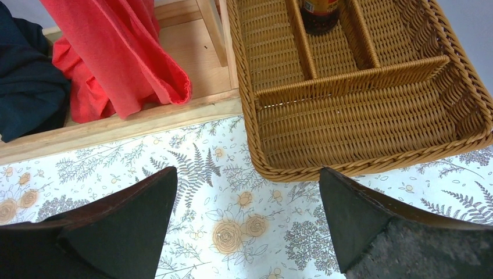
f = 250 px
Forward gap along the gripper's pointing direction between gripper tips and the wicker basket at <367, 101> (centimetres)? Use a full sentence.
Counting only the direction the gripper points, the wicker basket at <367, 101> is ahead of the jaw tips by 20.4 cm.
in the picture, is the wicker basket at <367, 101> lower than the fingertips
No.
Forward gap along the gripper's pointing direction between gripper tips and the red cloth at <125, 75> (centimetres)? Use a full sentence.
Counting only the direction the gripper points, the red cloth at <125, 75> is ahead of the jaw tips by 13.9 cm.
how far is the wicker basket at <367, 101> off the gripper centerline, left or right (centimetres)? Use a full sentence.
Measured sideways from the fingers, the position of the wicker basket at <367, 101> is 17.6 cm to the right.
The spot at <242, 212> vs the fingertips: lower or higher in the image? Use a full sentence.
The spot at <242, 212> is lower in the image.
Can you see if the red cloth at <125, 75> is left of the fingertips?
yes
